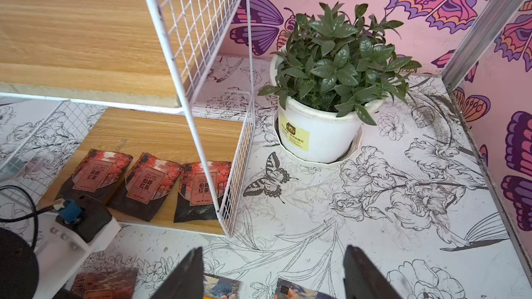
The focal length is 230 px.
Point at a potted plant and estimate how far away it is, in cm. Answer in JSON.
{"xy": [336, 67], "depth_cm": 25.4}
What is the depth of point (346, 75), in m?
0.24
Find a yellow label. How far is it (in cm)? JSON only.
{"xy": [295, 135], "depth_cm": 35.7}
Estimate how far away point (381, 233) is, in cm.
34.4
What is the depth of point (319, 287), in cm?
30.4
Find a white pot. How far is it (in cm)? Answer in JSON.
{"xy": [318, 135], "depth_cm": 33.1}
